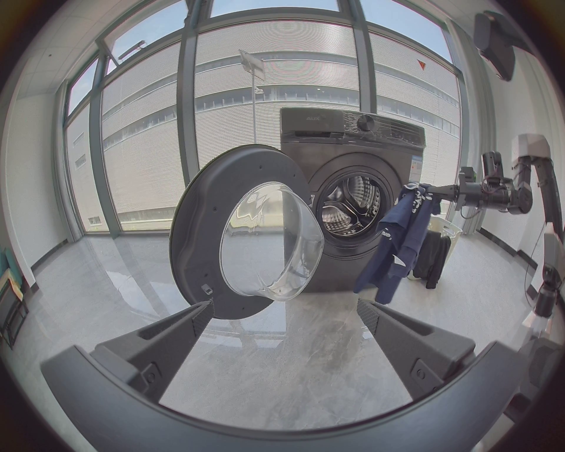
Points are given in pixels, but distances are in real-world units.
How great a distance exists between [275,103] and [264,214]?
1.168 m

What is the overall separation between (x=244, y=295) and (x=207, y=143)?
131.6 centimetres

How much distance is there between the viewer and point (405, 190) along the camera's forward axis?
32.7cm

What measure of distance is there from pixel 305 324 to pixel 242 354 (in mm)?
303

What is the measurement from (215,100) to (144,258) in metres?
1.484

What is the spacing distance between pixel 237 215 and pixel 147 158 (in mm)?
1643

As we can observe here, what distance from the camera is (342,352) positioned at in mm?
476

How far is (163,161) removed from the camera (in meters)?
1.141

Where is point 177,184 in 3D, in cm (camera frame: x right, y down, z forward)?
(-97.2, -39.0, 122.6)

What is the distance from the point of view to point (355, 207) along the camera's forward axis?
86.1 centimetres

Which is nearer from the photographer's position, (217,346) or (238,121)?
(217,346)

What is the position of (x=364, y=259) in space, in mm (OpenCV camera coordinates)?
(390, 163, 665)

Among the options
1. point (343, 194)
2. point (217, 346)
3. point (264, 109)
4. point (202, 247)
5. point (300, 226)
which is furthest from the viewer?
point (264, 109)

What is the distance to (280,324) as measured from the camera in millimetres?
623

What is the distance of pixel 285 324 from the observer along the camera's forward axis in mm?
623

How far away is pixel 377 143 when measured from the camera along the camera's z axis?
451 millimetres

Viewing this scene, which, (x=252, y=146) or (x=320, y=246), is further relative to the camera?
(x=320, y=246)

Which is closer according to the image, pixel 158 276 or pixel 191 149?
pixel 158 276

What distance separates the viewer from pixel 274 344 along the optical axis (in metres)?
0.535

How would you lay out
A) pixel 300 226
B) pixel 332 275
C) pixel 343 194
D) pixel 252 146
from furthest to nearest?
pixel 343 194 → pixel 332 275 → pixel 300 226 → pixel 252 146

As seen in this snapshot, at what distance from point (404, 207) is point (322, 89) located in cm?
125.3

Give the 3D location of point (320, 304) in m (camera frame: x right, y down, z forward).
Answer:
(0.195, 0.400, 0.715)

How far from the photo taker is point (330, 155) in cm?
48.9
